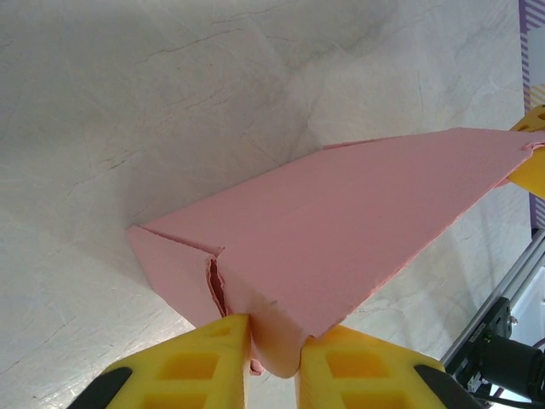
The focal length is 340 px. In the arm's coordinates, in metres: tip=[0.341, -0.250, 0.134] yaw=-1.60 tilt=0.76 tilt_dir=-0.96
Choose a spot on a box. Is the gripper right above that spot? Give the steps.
Box: pixel (341, 231)
Going straight down, the gripper lands at: (214, 303)
Gap right in the image ≈ 0.023 m
Gap up in the image ≈ 0.027 m
Image right, in the arm's axes = (cos(yaw), sin(yaw)) = (cos(-1.60), sin(-1.60)) = (-0.029, -1.000)
Image up, in the arm's axes = (-sin(yaw), cos(yaw)) = (1.000, -0.029)
Move = gap right × image right + gap up × image up = 0.023 × (-0.029, -1.000) + 0.027 × (1.000, -0.029) = (0.026, -0.024) m
Goal = tip + move = (0.341, -0.250) + (0.026, -0.024) = (0.367, -0.274) m
Distance to move = √(0.026² + (-0.024)²) = 0.035 m
Lined up (within 0.02 m)? 0.035 ≥ 0.02, so no
